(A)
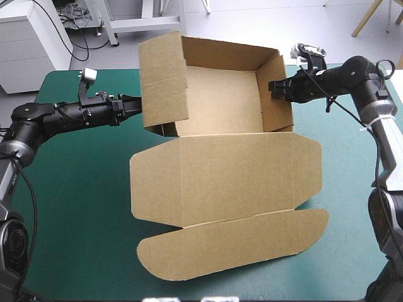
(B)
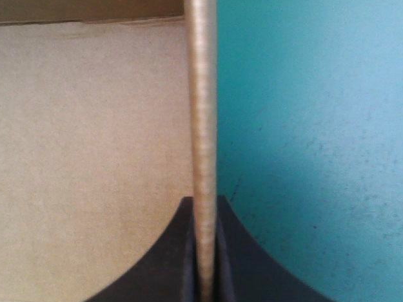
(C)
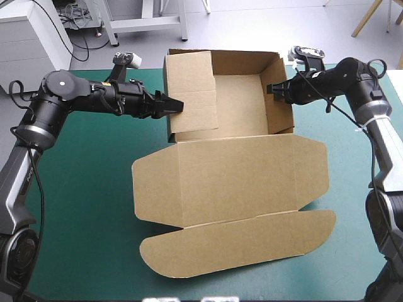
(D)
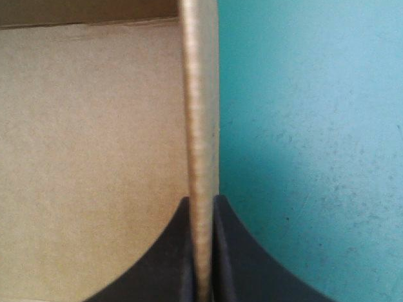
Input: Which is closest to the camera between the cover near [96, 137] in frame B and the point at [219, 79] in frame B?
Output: Looks like the cover near [96, 137] in frame B.
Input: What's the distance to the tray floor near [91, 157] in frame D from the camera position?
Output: Maybe 19.8 cm.
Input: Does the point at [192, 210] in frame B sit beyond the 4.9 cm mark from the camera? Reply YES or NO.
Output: YES
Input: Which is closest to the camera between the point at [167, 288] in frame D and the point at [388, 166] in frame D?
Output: The point at [167, 288] in frame D, I think.
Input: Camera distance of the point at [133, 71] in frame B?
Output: Approximately 18.6 cm.
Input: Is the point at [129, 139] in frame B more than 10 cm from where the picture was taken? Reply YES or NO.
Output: YES
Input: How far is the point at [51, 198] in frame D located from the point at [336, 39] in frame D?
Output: I'd say 27.8 cm.
